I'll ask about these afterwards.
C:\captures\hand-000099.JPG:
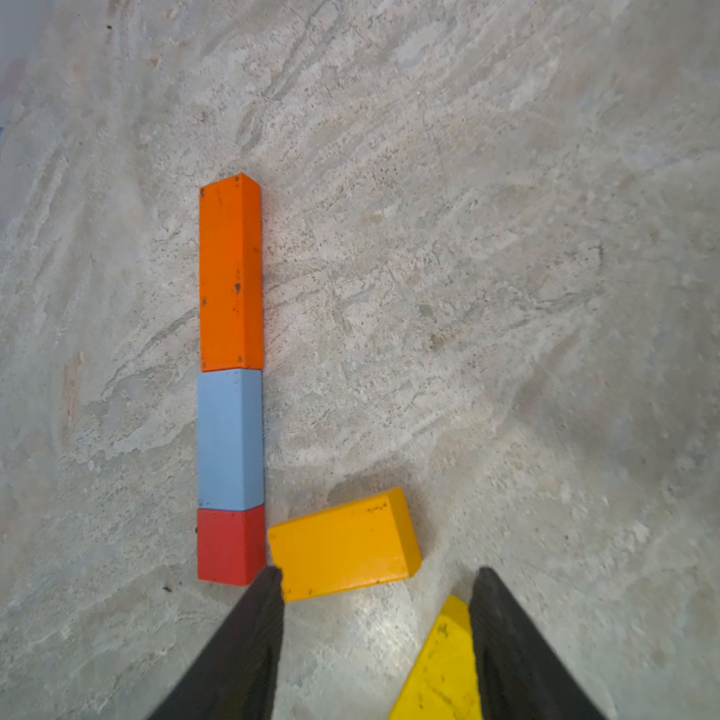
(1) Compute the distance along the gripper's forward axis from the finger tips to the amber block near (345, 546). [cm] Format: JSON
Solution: {"value_cm": 4.8}
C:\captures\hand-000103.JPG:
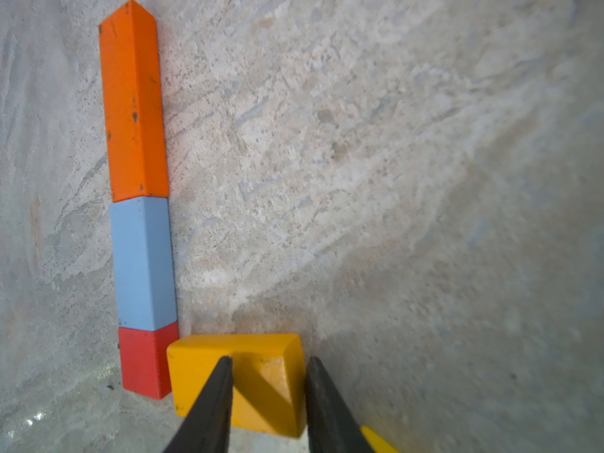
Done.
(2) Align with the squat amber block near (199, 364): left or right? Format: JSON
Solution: {"value": "left"}
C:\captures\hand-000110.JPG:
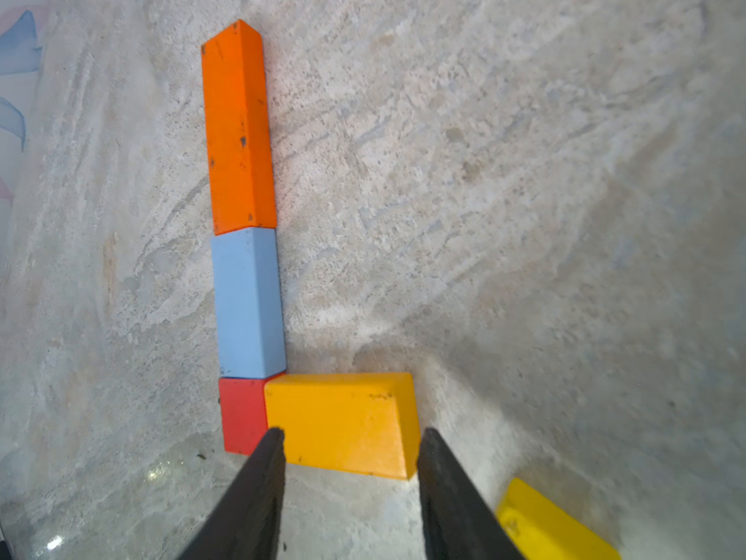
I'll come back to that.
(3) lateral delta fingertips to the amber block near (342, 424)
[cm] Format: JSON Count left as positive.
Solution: {"left_cm": 0.5}
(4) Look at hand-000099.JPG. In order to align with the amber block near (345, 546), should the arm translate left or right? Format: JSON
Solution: {"value": "left"}
